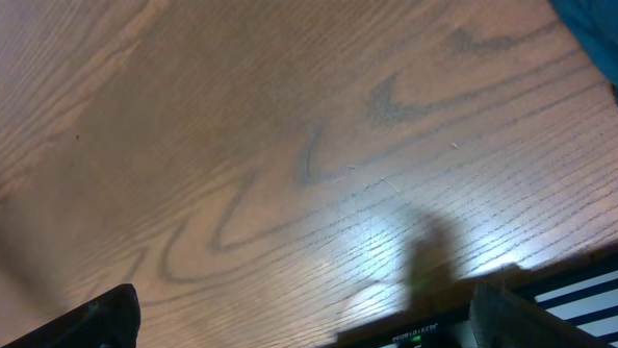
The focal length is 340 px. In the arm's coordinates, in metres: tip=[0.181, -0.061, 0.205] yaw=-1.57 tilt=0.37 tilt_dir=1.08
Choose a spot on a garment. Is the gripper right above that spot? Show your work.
Garment: at (599, 20)
Going straight down, the gripper lands at: (385, 165)
Gap right in the picture ≈ 0.129 m
Gap up in the picture ≈ 0.107 m
Picture right, in the arm's axes = (cos(yaw), sin(yaw)) = (cos(-1.57), sin(-1.57)) = (0.001, -1.000)
Picture up, in the arm's axes = (-sin(yaw), cos(yaw)) = (1.000, 0.001)
Move = gap right × picture right + gap up × picture up = 0.129 × (0.001, -1.000) + 0.107 × (1.000, 0.001) = (0.107, -0.129) m
Target = tip + move = (0.181, -0.061) + (0.107, -0.129) = (0.288, -0.190) m
Distance to move = √(0.107² + (-0.129)²) = 0.168 m
Lined up (within 0.02 m)? 0.168 ≥ 0.02, so no
